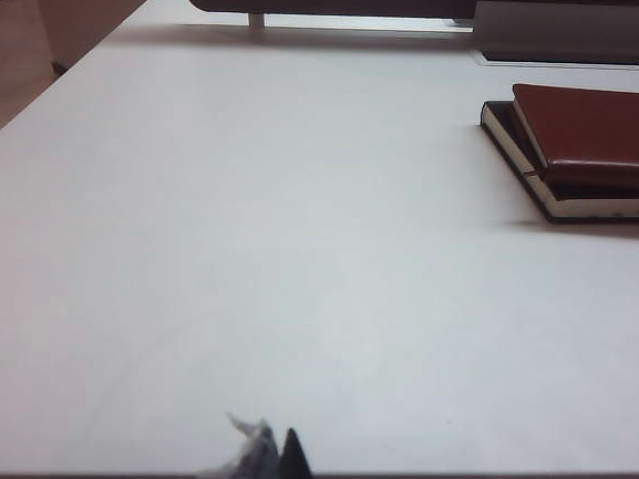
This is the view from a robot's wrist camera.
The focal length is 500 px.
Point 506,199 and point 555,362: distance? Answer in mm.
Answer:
161 mm
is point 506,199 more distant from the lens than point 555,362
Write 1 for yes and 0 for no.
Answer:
1
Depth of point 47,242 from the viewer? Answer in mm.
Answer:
338 mm
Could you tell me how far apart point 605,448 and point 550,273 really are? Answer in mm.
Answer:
123 mm
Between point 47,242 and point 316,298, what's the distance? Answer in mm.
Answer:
185 mm
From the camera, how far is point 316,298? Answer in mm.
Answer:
301 mm
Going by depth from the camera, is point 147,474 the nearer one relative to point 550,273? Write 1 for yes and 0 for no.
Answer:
1
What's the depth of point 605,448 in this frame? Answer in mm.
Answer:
227 mm
